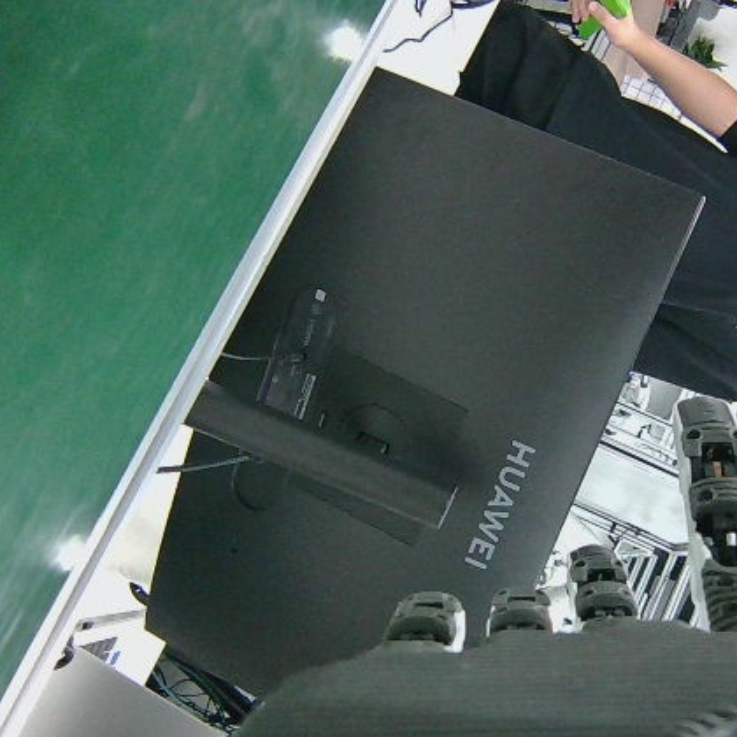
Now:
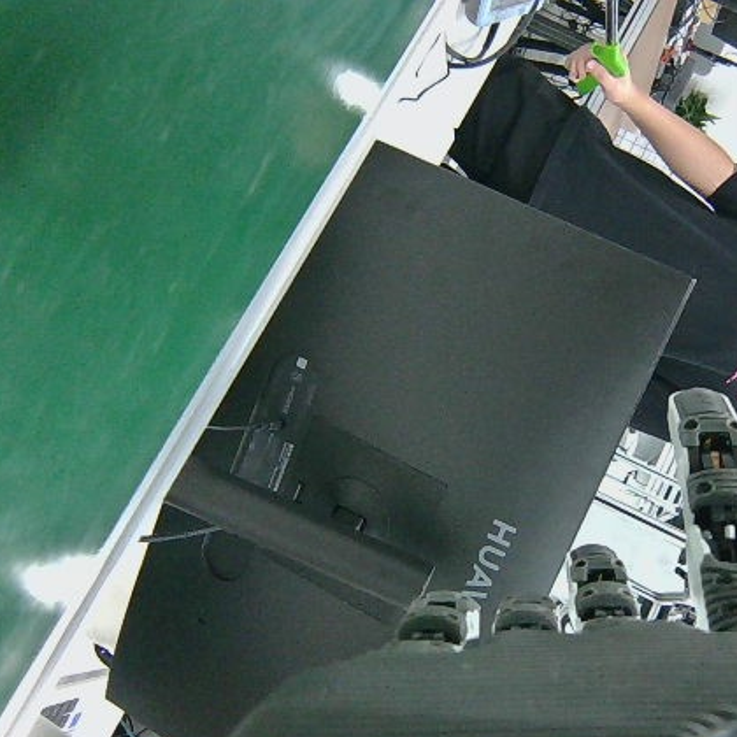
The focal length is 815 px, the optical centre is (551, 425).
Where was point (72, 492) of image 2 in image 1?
[129, 353]
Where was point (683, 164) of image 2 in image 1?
[693, 104]
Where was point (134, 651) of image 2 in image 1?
[171, 581]
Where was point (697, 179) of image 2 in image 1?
[707, 120]
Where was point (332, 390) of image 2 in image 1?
[351, 321]
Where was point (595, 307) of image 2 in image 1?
[606, 229]
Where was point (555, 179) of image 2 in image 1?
[561, 123]
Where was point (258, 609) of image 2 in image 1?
[288, 537]
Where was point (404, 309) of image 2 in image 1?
[418, 238]
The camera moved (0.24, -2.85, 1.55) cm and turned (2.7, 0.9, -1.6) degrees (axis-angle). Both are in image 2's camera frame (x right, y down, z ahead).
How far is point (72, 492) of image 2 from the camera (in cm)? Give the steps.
Same point in image 1: (129, 353)
Lens distortion: small
Without the rotation = (129, 353) rotated by (-2.7, -0.9, 1.6) degrees = (116, 379)
Disparity in y = 379 - 492 = -113 px
Pixels from centre = 379 - 425 = -46 px
Depth = (focal length * move down - pixels from centre * move ahead) / disparity = (815 * (-2.85) - (-46) * 1.55) / (-113) = (-2322.75 - (-71.3)) / (-113) = -2251.45 / (-113) = 19.9 cm
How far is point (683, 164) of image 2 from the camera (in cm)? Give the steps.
Same point in image 1: (693, 104)
Lens distortion: small
Without the rotation = (693, 104) rotated by (-2.7, -0.9, 1.6) degrees = (686, 152)
Disparity in y = 152 - 164 = -12 px
Pixels from centre = 152 - 425 = -273 px
Depth = (focal length * move down - pixels from centre * move ahead) / disparity = (815 * (-2.85) - (-273) * 1.55) / (-12) = (-2322.75 - (-423.15)) / (-12) = -1899.6 / (-12) = 158.3 cm
